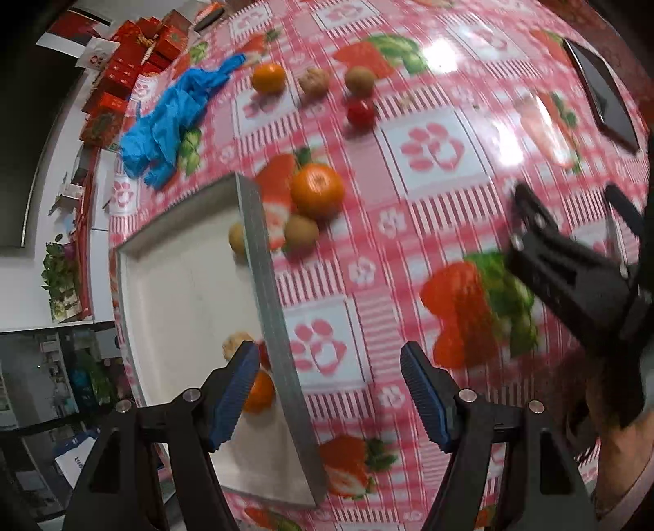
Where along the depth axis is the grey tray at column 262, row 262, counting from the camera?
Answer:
Around 17.9 cm
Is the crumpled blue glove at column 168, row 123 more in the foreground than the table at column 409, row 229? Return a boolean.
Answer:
False
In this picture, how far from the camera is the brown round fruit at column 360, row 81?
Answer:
Around 15.5 cm
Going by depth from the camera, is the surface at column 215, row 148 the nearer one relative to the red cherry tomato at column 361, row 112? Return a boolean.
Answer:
False
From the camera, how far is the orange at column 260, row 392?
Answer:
Around 16.9 cm
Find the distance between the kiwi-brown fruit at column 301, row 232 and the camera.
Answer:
Around 16.6 cm
